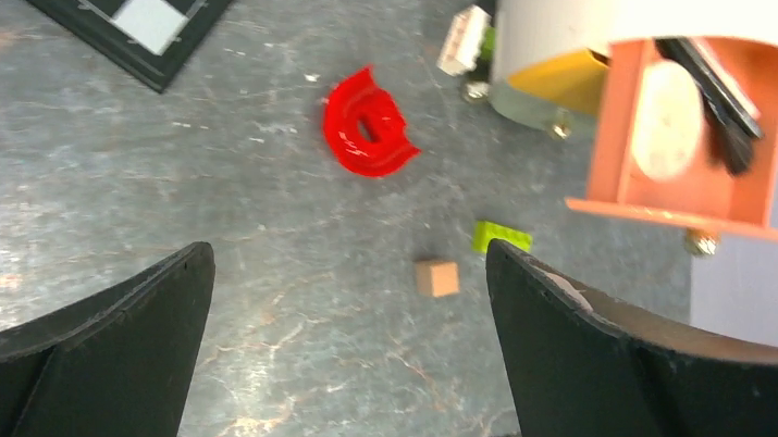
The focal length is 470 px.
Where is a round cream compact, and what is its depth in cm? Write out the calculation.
Location: (668, 110)
Edge pixels: (661, 180), (678, 64)
Apparent size = √((678 - 661)² + (180 - 64)²) = 117 px
Real size ≈ 8.7 cm
Distance from the camera = focal length · real size / apparent size = 470 · 8.7 / 117 = 34.9 cm
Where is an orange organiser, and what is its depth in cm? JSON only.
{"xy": [701, 200], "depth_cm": 39.2}
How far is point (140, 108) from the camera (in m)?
0.363
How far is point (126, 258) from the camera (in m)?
0.357
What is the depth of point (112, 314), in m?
0.088
